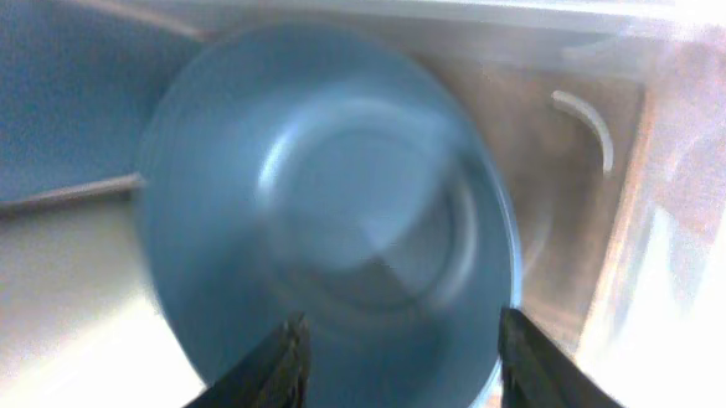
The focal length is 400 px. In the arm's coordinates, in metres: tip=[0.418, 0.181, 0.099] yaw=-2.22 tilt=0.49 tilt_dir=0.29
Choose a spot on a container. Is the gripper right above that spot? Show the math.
Container: at (658, 44)
Spot straight below the gripper: (480, 233)
Gap right in the picture ≈ 0.064 m
Gap up in the picture ≈ 0.080 m
Picture right, in the arm's axes = (cos(yaw), sin(yaw)) = (cos(-2.22), sin(-2.22)) = (-0.605, -0.797)
Picture up, in the arm's axes = (-sin(yaw), cos(yaw)) = (0.797, -0.605)
Move = gap right · picture right + gap up · picture up = 0.064 · (-0.605, -0.797) + 0.080 · (0.797, -0.605) = (0.025, -0.099) m
New position = tip + move = (0.418, 0.181) + (0.025, -0.099) = (0.443, 0.082) m
Distance to move = √(0.025² + (-0.099)²) = 0.102 m
Lined up (within 0.02 m)? 0.102 ≥ 0.02, so no
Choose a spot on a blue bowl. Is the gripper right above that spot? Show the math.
Blue bowl: at (324, 204)
Spot straight below the gripper: (480, 233)
Gap right in the picture ≈ -0.082 m
Gap up in the picture ≈ 0.007 m
Picture right, in the arm's axes = (cos(yaw), sin(yaw)) = (cos(-2.22), sin(-2.22)) = (-0.605, -0.797)
Picture up, in the arm's axes = (-sin(yaw), cos(yaw)) = (0.797, -0.605)
Move = gap right · picture right + gap up · picture up = -0.082 · (-0.605, -0.797) + 0.007 · (0.797, -0.605) = (0.055, 0.061) m
New position = tip + move = (0.418, 0.181) + (0.055, 0.061) = (0.473, 0.242) m
Distance to move = √(0.055² + 0.061²) = 0.082 m
Lined up (within 0.02 m)? 0.082 ≥ 0.02, so no
